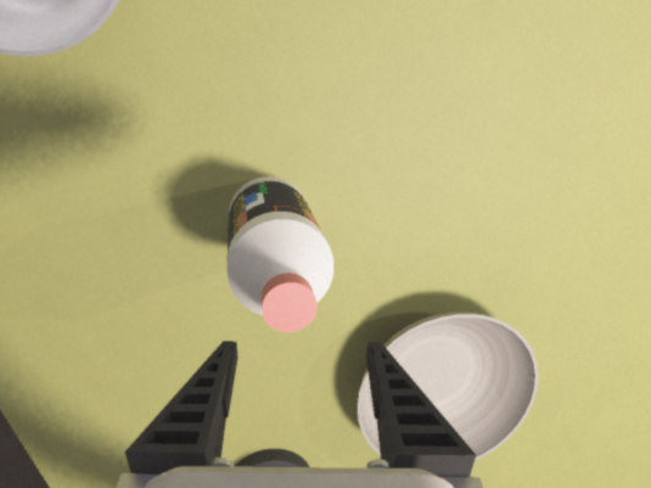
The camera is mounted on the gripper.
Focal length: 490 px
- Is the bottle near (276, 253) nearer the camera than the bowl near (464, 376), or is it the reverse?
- The bottle is closer to the camera.
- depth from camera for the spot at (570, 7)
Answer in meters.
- Roughly 0.40 m.
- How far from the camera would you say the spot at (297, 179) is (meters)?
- 0.41 m from the camera.
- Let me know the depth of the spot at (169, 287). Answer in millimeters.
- Looks like 427 mm.
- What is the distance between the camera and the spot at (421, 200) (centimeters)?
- The camera is 44 cm from the spot at (421, 200).
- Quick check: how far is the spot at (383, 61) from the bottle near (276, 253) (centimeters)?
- Best guess: 20 cm.
